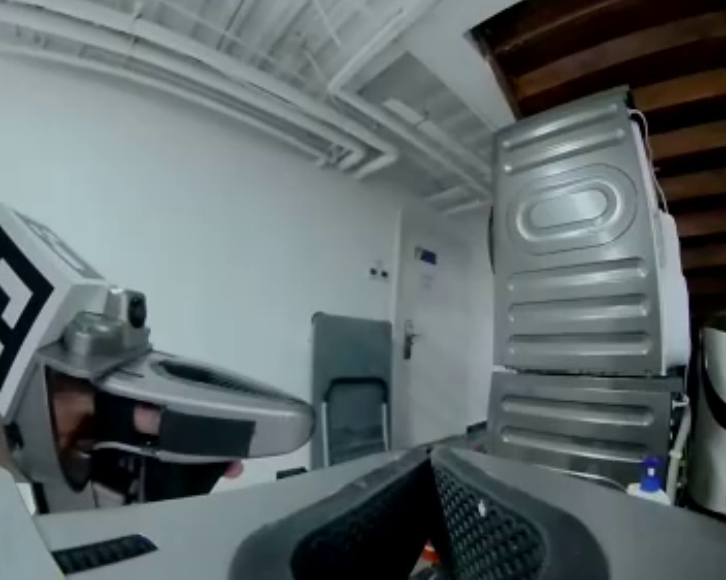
the bottle at pixel (656, 479) observed depth: 0.28 m
farther one between the point at (413, 434) and the point at (240, 263): The point at (413, 434)
dist the bottle at pixel (656, 479) to the point at (401, 31): 1.71 m
